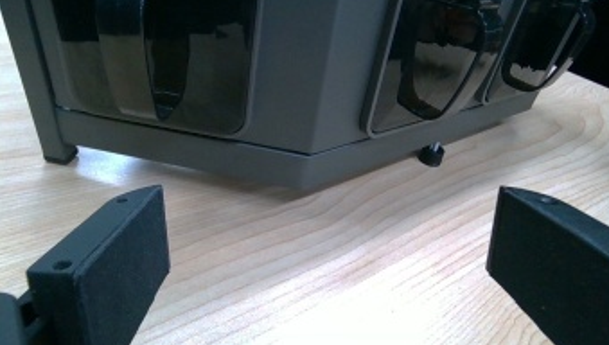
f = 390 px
depth reading for the surface at 51,275 (cm): 5.9
range offset the surface at 408,106 behind the rack at 308,81 (cm): 3.7
sensor-to-surface at 248,274 distance (cm): 15.8
measured distance the rack at 308,81 to the surface at 51,275 (cm): 11.3
